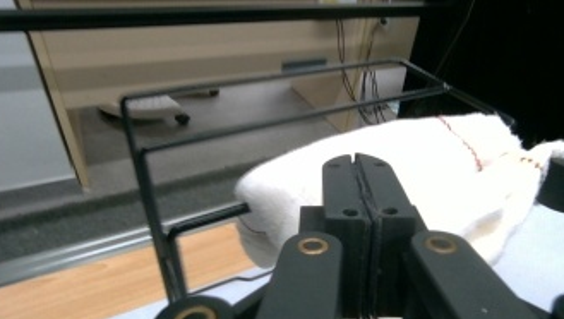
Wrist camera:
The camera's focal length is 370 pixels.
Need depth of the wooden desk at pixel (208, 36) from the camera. Around 1344 millimeters.
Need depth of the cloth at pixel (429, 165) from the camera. Around 144 millimeters.
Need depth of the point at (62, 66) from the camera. Around 1203 millimeters.
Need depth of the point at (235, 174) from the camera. Around 1570 millimeters.
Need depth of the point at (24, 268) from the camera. Around 1148 millimeters.
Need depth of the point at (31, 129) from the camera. Around 1229 millimeters.
